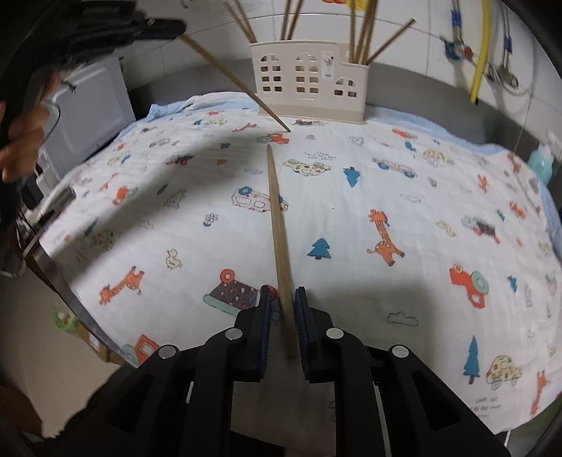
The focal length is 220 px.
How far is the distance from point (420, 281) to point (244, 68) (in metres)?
0.511

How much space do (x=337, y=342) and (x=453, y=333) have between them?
0.101 m

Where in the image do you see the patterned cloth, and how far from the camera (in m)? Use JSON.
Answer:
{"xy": [386, 175], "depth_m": 0.210}

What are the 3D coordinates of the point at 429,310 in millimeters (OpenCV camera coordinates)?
(100, 48, 114)

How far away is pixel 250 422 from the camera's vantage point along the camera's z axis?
83mm

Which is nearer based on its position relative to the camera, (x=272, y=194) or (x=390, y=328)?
(x=390, y=328)

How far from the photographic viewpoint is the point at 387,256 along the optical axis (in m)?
0.145

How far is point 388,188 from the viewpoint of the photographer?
19.5cm

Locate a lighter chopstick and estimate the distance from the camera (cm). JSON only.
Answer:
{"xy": [277, 218], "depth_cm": 17.2}

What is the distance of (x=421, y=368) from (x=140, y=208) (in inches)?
10.32

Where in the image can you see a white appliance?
(91, 102)

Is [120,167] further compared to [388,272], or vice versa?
[120,167]

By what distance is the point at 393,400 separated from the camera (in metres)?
0.048

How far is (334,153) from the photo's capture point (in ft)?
0.791

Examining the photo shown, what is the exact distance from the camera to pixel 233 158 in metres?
0.246

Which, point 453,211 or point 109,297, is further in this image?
point 453,211

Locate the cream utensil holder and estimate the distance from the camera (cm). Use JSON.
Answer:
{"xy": [309, 81], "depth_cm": 27.7}

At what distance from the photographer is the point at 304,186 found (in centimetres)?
20.0

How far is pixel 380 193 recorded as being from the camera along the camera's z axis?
190 mm

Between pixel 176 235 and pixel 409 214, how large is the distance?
0.208 meters

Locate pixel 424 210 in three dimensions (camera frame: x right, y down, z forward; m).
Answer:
(0.138, -0.028, 0.173)
